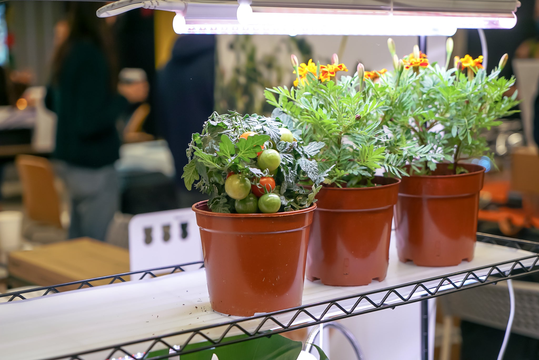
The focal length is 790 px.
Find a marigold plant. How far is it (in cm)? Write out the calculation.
Position in the image: (441, 108)
Edges: (377, 110), (518, 102)
Apparent span = √((518 − 377)² + (110 − 102)²) = 141 px
Physical span ≈ 20.6 cm
Depth = focal length × physical span ÷ apparent span = 790 × 20.6 ÷ 141 = 115.4 cm
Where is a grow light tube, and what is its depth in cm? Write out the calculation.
Position in the image: (292, 26)
Edges: (175, 20), (456, 28)
Apparent span = √((456 − 175)² + (28 − 20)²) = 281 px
Physical span ≈ 37.6 cm
Depth = focal length × physical span ÷ apparent span = 790 × 37.6 ÷ 281 = 105.7 cm
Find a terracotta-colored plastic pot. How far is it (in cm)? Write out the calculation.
Position in the image: (254, 259)
Edges: (202, 250), (304, 268)
Apparent span = √((304 − 202)² + (268 − 250)²) = 104 px
Physical span ≈ 12.8 cm
Depth = focal length × physical span ÷ apparent span = 790 × 12.8 ÷ 104 = 97.2 cm
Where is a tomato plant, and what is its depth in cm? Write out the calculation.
Position in the image: (247, 167)
Edges: (187, 151), (323, 180)
Apparent span = √((323 − 187)² + (180 − 151)²) = 139 px
Physical span ≈ 17.1 cm
Depth = focal length × physical span ÷ apparent span = 790 × 17.1 ÷ 139 = 97.2 cm
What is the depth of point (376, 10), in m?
1.052
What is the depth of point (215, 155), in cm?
95.3
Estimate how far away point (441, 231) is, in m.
1.154
